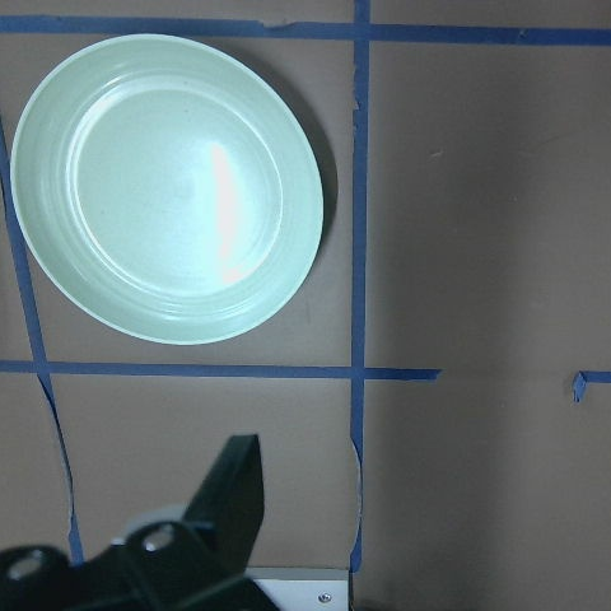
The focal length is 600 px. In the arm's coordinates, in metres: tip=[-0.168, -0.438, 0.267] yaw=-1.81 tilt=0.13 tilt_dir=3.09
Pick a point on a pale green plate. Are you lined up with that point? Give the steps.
Pale green plate: pixel (169, 200)
Where the gripper would land: (410, 233)
Gap right in the picture ≈ -0.162 m
Gap up in the picture ≈ 0.028 m
Picture right, in the arm's axes = (cos(yaw), sin(yaw)) = (cos(-1.81), sin(-1.81)) = (-0.237, -0.972)
Picture up, in the arm's axes = (-sin(yaw), cos(yaw)) = (0.972, -0.237)
Move = gap right · picture right + gap up · picture up = -0.162 · (-0.237, -0.972) + 0.028 · (0.972, -0.237) = (0.066, 0.151) m
Target = tip + move = (-0.168, -0.438) + (0.066, 0.151) = (-0.102, -0.287) m
Length of the move = √(0.066² + 0.151²) = 0.165 m
Lined up (within 0.02 m)? 0.165 ≥ 0.02, so no
